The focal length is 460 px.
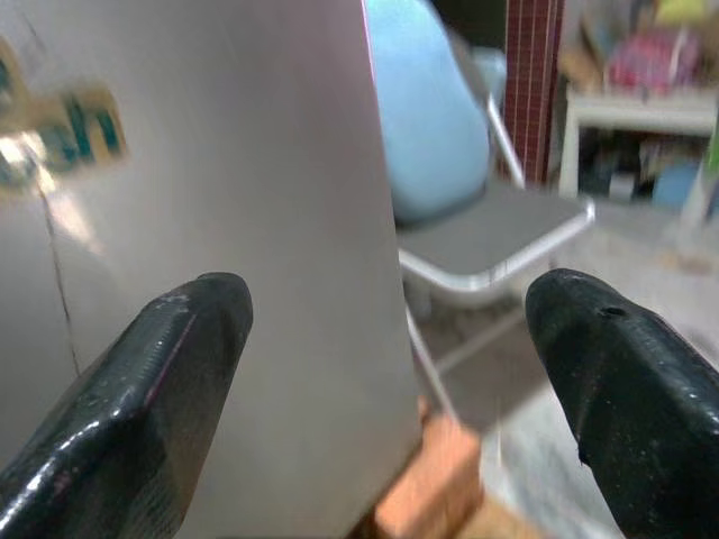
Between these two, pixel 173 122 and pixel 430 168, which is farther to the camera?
pixel 430 168

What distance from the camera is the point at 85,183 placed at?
273 mm

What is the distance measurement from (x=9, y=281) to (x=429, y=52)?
2.812 feet

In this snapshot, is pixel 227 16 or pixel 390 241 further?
pixel 390 241

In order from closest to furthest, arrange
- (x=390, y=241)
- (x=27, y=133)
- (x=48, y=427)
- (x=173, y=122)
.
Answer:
(x=48, y=427)
(x=27, y=133)
(x=173, y=122)
(x=390, y=241)

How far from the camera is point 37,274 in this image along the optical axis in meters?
0.269

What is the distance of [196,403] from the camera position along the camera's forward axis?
0.073 metres

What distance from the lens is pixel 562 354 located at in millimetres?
88

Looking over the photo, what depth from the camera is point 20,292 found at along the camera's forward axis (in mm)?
266

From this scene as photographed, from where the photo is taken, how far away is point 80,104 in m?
0.259

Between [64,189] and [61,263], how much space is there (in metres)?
0.045

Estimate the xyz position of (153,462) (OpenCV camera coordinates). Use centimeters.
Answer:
(-2.9, 2.6, 6.2)

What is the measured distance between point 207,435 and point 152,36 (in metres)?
0.277

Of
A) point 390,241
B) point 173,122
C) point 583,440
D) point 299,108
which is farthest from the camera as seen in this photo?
point 390,241

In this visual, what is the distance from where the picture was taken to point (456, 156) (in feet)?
3.101

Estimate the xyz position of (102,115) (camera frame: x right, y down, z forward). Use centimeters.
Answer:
(-15.4, -9.2, 26.8)

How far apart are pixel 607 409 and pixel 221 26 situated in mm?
329

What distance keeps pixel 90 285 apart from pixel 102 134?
96 millimetres

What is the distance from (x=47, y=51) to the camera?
0.241m

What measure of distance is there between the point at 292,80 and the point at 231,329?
1.045ft

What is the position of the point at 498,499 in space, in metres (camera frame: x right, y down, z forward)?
(0.267, 0.451, 0.895)

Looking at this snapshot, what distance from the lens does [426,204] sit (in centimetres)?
92.8

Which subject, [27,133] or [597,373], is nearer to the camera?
[597,373]
